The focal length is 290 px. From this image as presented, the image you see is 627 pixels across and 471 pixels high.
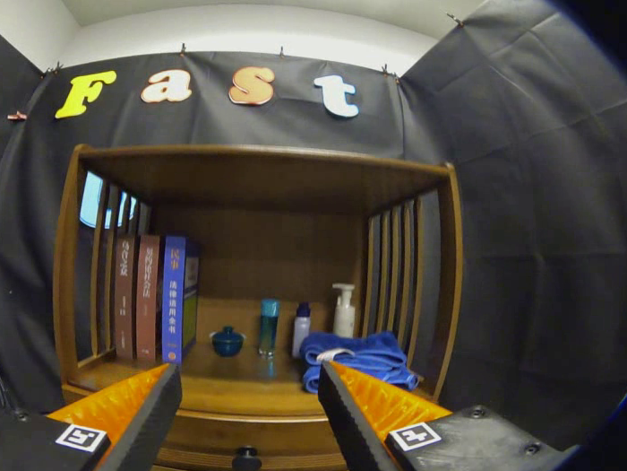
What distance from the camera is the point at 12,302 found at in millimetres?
697

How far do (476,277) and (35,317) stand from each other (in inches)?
65.88

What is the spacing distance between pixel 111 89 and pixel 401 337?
1.538 meters

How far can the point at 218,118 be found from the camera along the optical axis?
1051 millimetres

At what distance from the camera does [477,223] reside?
89.3cm

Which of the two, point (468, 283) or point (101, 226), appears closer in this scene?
point (101, 226)

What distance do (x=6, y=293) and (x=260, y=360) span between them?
1165 millimetres

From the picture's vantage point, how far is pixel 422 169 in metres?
0.393

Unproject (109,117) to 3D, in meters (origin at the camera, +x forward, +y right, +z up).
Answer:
(0.932, -0.828, 0.606)

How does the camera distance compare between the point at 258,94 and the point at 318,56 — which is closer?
the point at 258,94

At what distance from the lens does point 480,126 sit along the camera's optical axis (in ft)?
2.870

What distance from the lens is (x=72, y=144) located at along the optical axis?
2.832 ft

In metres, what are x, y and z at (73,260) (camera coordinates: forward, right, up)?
(0.291, -0.312, -0.035)

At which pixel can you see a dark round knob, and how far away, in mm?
[247,457], 270 mm

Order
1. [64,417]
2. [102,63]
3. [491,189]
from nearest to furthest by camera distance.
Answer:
[64,417] → [491,189] → [102,63]

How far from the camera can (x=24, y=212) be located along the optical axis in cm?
75.7

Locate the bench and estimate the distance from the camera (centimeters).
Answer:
(247, 389), 38.0 centimeters

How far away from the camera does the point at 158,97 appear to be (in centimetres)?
100.9

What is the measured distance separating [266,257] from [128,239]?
318mm
